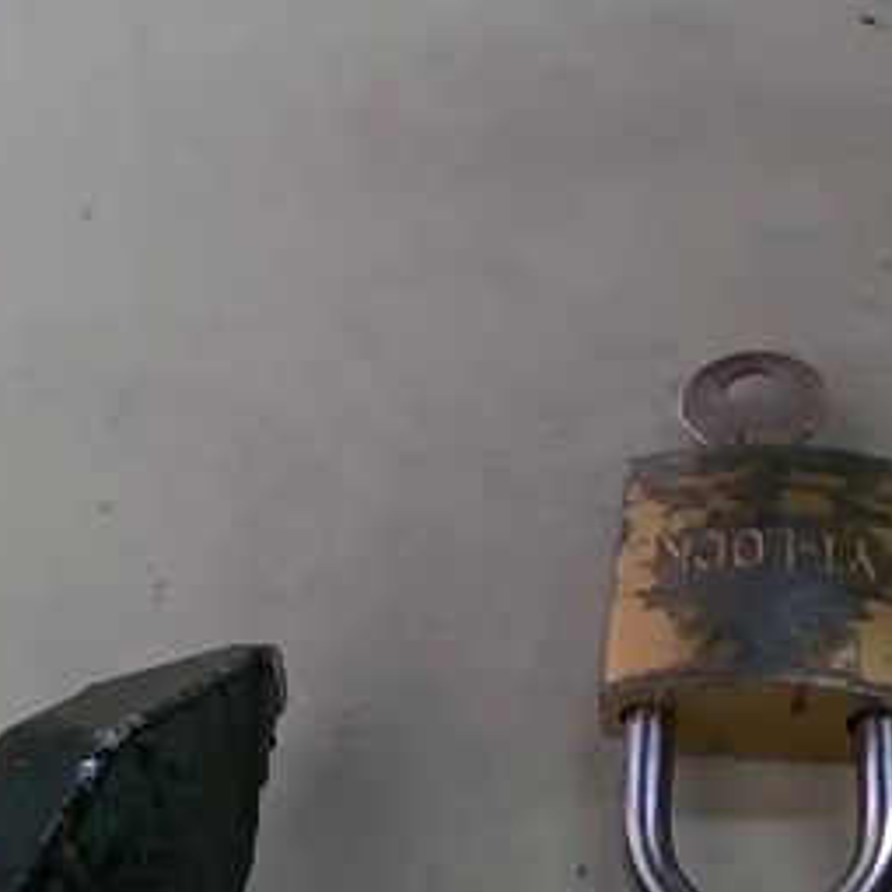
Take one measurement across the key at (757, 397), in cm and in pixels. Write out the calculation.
True size ≈ 1.3 cm
Edge pixels: (679, 402), (822, 394)
Size in the image = sqrt((822 - 679)^2 + (402 - 394)^2) = 143 px
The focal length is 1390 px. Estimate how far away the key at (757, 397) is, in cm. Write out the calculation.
Distance from the camera = focal length * true size / size in the image = 1390 * 1.3 / 143 = 12.6 cm
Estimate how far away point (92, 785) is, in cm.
7.2
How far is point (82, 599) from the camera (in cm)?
11.9
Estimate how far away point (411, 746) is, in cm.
10.9
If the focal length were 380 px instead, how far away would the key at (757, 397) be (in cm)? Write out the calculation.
Distance from the camera = focal length * true size / size in the image = 380 * 1.3 / 143 = 3.5 cm
